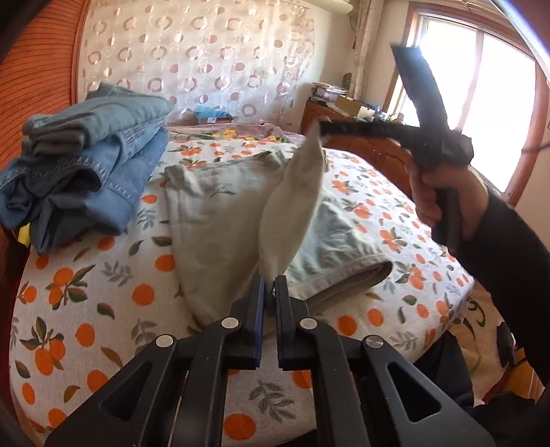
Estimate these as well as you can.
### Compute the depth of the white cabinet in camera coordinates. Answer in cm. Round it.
Not in this picture.

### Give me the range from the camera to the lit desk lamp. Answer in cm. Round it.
Not in this picture.

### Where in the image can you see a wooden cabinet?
(367, 150)

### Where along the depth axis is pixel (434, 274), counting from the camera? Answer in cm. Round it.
24

